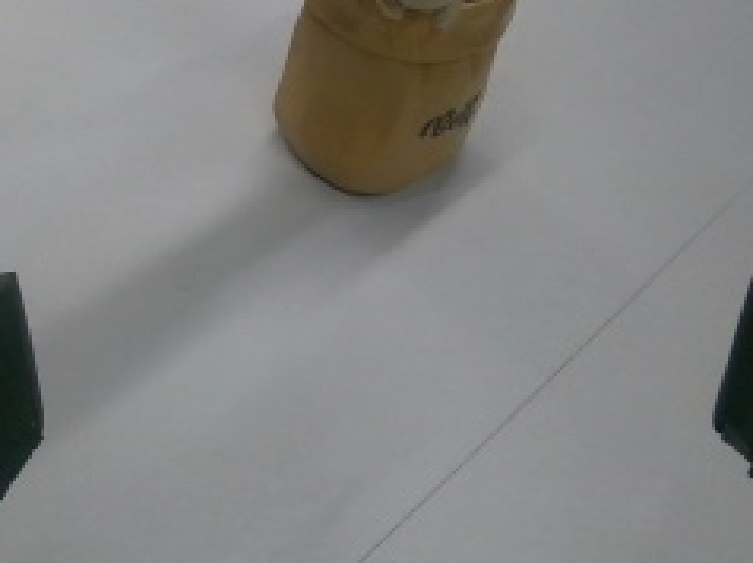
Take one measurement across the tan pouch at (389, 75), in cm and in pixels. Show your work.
True span ≈ 7.3 cm
Opposite edges: (288, 49), (477, 98)
Apparent span = √((477 - 288)² + (98 - 49)²) = 195 px
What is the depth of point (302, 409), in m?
0.219
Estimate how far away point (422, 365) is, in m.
0.237
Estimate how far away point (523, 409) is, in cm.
23.3
